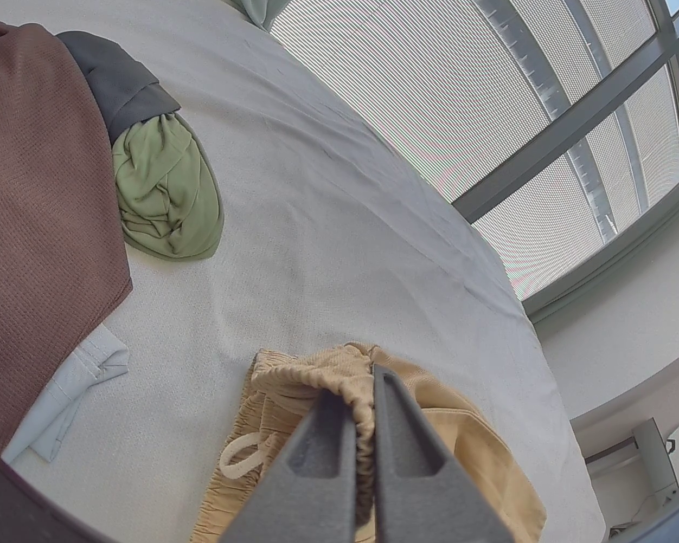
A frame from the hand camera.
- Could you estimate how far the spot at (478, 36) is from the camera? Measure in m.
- 0.820 m
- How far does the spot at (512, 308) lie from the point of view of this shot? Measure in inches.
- 39.4 in
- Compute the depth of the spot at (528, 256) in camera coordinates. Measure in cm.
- 157.4 cm
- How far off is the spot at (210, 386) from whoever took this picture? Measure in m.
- 0.187 m
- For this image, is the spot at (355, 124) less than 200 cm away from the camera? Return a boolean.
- true
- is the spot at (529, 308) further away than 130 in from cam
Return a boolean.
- false
